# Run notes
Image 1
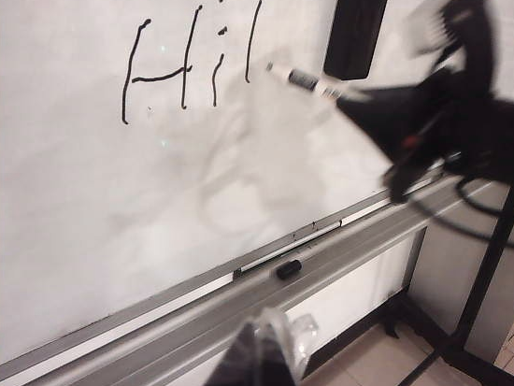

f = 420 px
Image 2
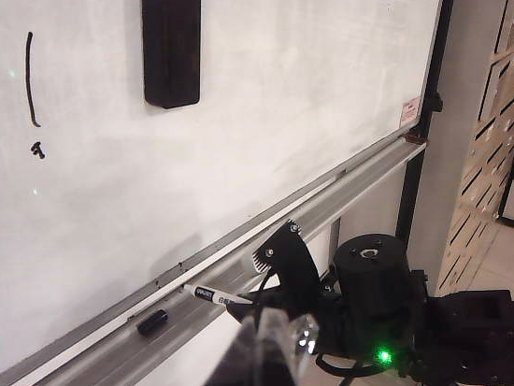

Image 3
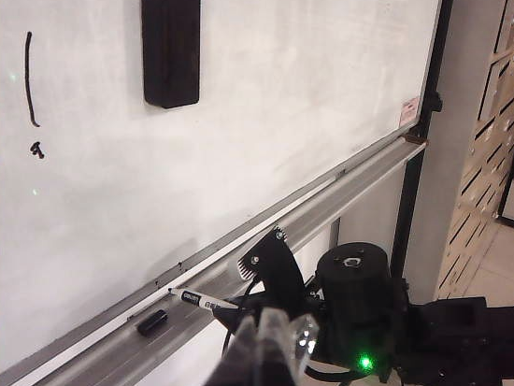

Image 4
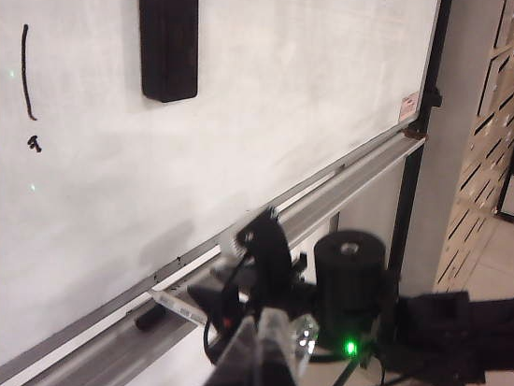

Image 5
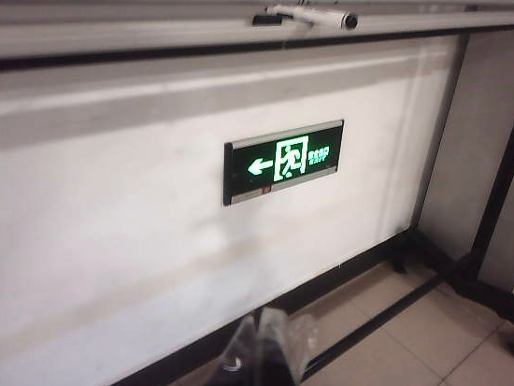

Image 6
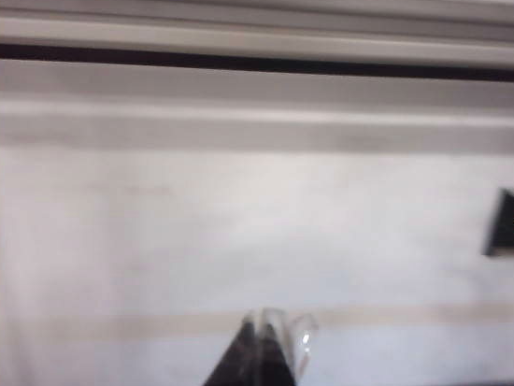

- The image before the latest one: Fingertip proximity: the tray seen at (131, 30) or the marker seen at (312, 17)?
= tray
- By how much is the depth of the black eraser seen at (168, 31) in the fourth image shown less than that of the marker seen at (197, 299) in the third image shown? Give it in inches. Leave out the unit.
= 4.4
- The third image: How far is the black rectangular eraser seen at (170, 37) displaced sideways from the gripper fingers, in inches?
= left: 4.4
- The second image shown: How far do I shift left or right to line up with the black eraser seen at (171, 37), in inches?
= left: 4.4
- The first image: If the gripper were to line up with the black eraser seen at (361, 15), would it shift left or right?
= right
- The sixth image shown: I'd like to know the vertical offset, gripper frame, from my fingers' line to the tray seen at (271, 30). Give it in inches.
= up: 0.3
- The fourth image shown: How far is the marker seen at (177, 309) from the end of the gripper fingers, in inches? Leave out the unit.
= 17.3
